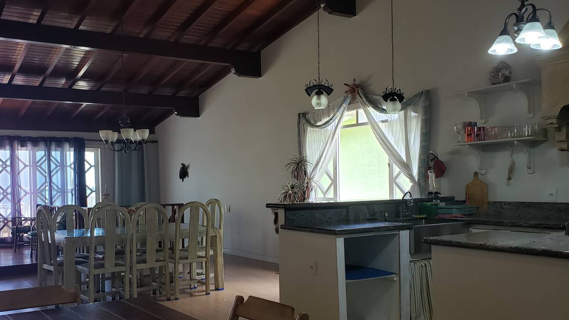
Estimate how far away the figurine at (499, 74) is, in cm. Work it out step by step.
Opposite edges: (500, 60), (500, 84)
Real size ≈ 22.2 cm
Apparent size = 84 - 60 = 24 px
Focal length ≈ 510 px
Distance from the camera = focal length * real size / apparent size = 510 * 22.2 / 24 = 471.8 cm
